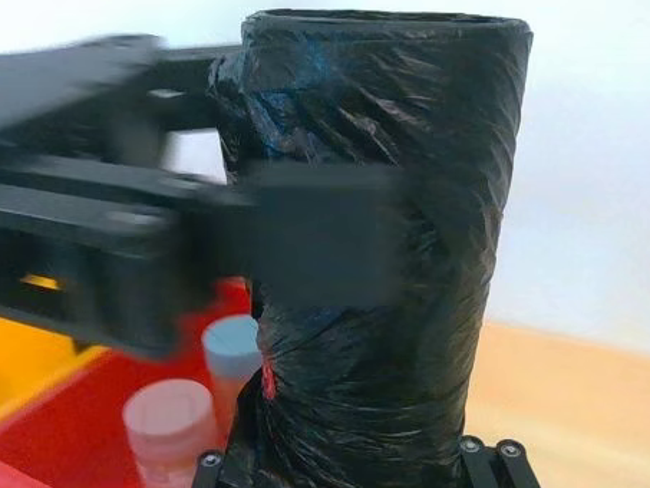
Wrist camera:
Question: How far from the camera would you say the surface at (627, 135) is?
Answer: 356 millimeters.

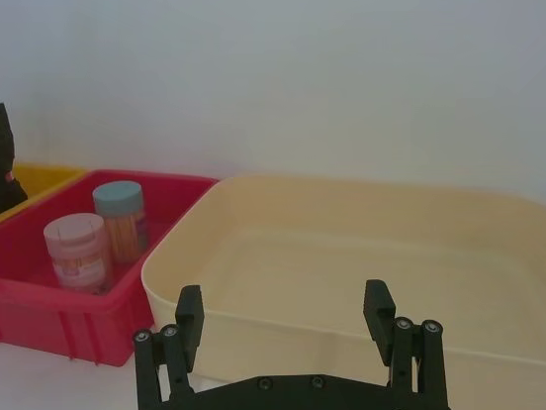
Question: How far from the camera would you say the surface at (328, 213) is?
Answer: 466 millimeters.

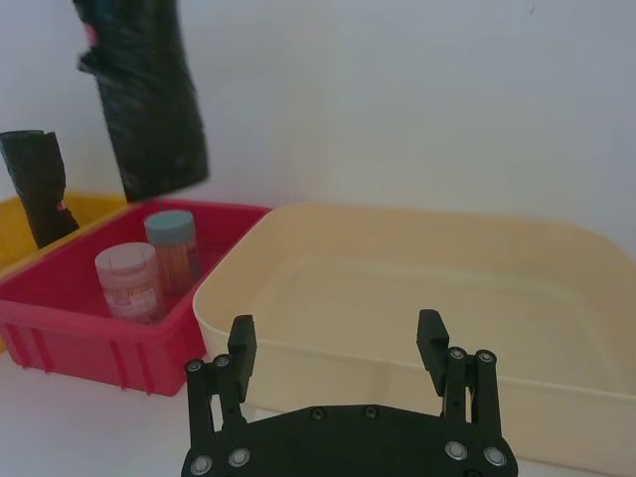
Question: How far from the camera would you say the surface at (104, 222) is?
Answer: 428 millimeters.

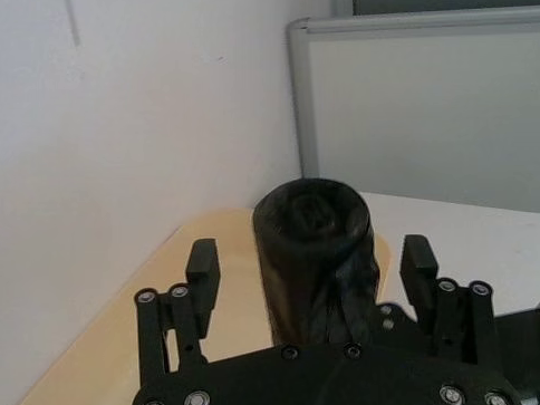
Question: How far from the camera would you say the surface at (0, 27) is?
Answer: 345 millimeters.

